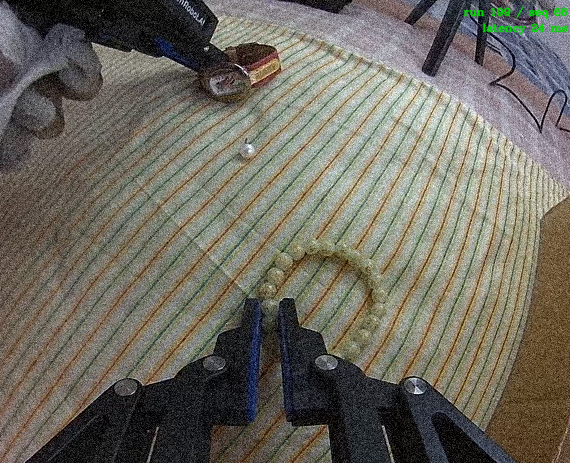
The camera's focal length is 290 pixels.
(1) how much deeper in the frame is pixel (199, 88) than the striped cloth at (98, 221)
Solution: 5 cm.
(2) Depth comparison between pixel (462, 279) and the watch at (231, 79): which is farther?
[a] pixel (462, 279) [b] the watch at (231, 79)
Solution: [b] the watch at (231, 79)
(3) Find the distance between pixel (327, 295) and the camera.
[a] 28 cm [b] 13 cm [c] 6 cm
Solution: [b] 13 cm
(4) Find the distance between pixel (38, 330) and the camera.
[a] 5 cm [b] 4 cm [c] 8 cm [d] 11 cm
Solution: [d] 11 cm
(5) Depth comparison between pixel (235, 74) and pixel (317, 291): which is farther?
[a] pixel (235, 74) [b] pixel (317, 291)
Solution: [a] pixel (235, 74)
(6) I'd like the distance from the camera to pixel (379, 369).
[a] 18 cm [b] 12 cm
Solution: [b] 12 cm
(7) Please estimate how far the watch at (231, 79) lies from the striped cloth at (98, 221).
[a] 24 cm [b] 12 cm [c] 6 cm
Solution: [b] 12 cm
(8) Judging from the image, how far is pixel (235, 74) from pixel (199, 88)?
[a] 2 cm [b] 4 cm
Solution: [b] 4 cm
